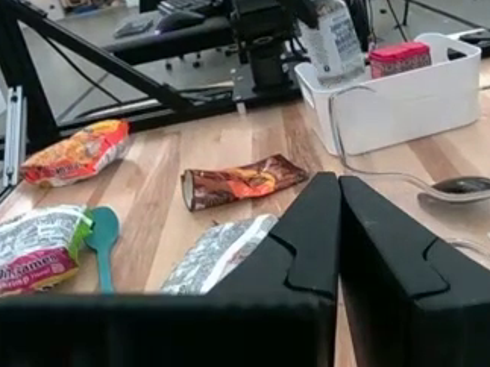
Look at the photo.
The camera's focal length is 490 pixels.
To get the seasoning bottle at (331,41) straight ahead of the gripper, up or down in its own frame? down
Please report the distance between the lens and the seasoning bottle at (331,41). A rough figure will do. 522 millimetres
